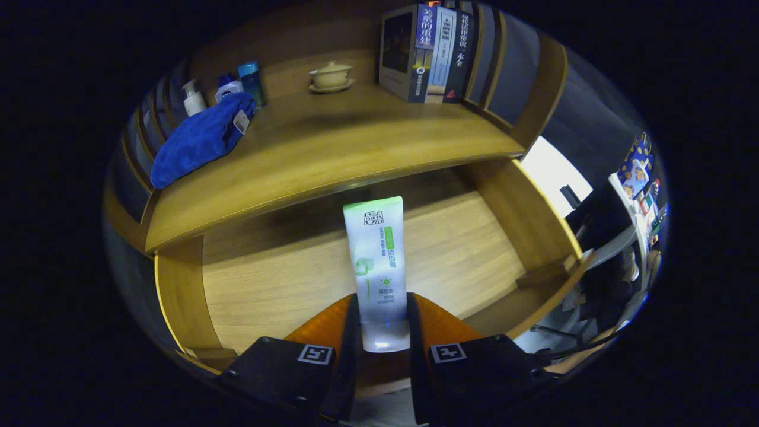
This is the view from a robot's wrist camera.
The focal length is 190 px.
Looking through the camera, the white tube near (372, 217) is about one hundred thirty millimetres away.
The width of the white tube near (372, 217) is thirty-four millimetres.
The range from the camera to the saucer near (338, 88) is two hundred seventy-eight millimetres.
